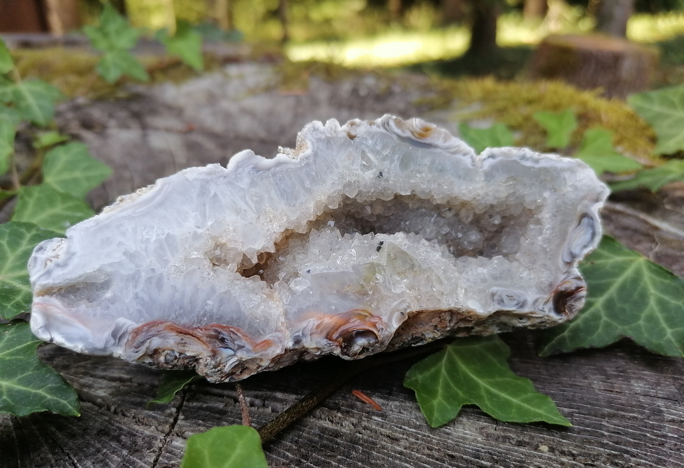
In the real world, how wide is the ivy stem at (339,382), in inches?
0.1 inches
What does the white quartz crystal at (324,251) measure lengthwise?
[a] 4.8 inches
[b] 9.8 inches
[a]
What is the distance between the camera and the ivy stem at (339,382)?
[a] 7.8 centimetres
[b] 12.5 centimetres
[b]
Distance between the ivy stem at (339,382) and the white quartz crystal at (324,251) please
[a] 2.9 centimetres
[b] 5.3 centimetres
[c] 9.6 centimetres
[a]
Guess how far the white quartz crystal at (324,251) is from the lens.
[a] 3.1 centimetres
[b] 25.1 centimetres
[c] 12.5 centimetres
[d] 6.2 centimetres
[c]
